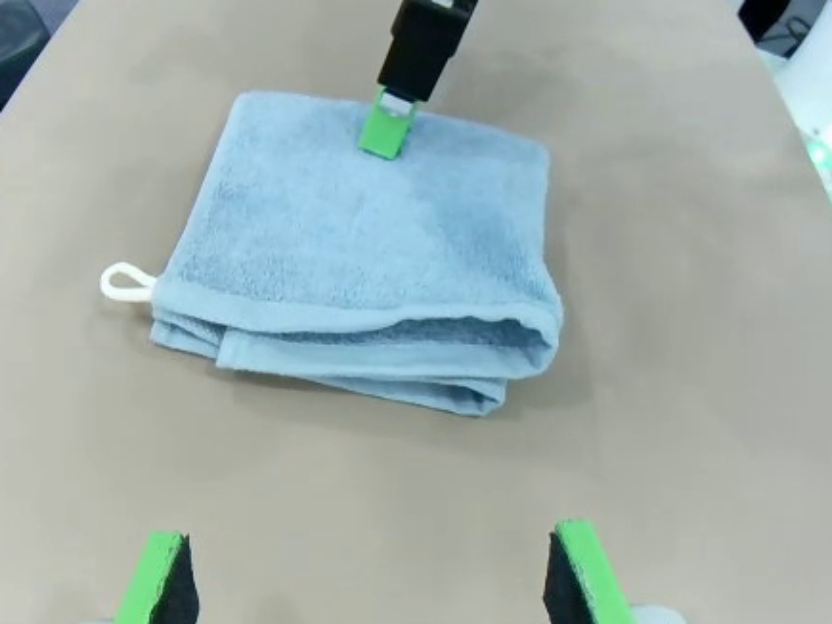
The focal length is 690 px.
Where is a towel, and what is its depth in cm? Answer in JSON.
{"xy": [335, 265], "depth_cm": 35.0}
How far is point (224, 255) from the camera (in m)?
0.348
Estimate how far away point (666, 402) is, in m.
0.328
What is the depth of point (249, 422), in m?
0.302
